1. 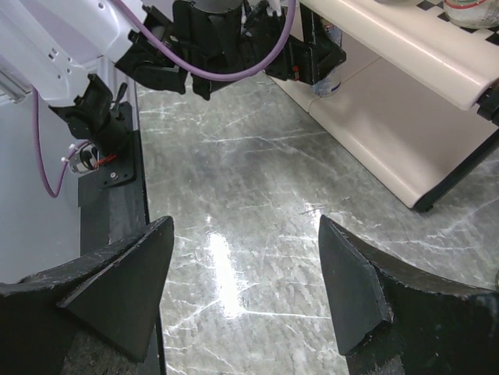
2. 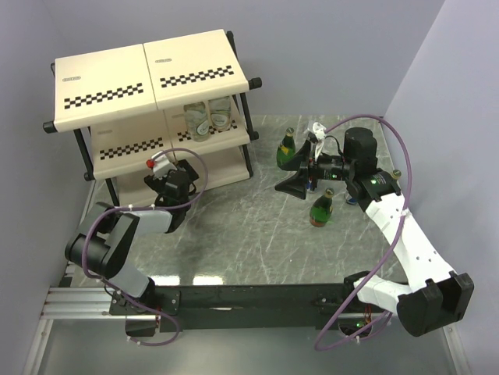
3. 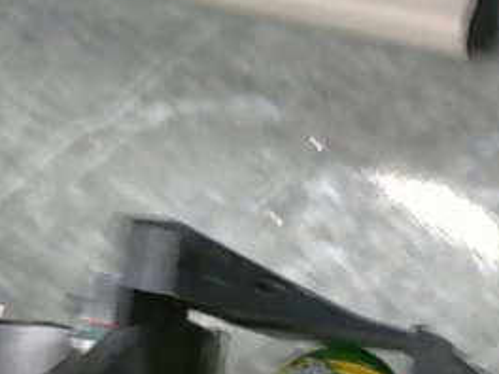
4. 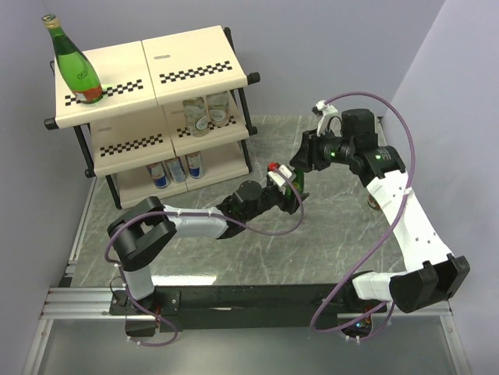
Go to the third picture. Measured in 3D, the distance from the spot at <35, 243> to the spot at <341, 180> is 23.6 centimeters.
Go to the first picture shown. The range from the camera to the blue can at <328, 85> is 49.5 centimeters.
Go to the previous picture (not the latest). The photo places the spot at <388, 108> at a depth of 46.9 centimeters.
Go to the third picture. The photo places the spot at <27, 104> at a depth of 59.0 centimeters.
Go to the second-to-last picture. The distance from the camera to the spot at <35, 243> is 55.6 centimeters.
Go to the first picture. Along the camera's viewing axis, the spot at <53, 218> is 55.0 centimeters out.
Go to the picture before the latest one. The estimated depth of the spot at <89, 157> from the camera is 55.4 centimeters.
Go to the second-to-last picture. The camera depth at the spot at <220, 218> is 49.8 centimeters.
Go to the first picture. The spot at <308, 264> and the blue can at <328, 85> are 28.3 centimeters apart.
